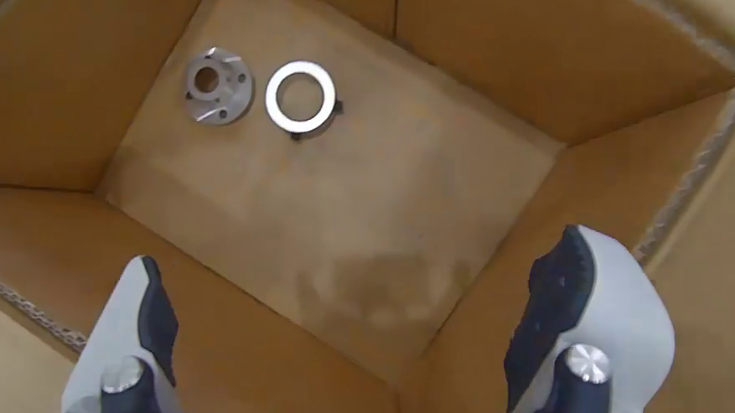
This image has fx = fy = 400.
In an unaltered print of this photo, which half, right or left, should you tell a friend to check for the part of the cardboard box at (525,73)? Right.
If only the left half of the picture were kept, would the metal flanged hub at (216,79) be cropped out? No.
After a left-right mirror of this image, would the part of the cardboard box at (525,73) sit in the right or left half? Left.
Suppose the metal flanged hub gets nudged to the left in the picture; would it end up more centred? No.
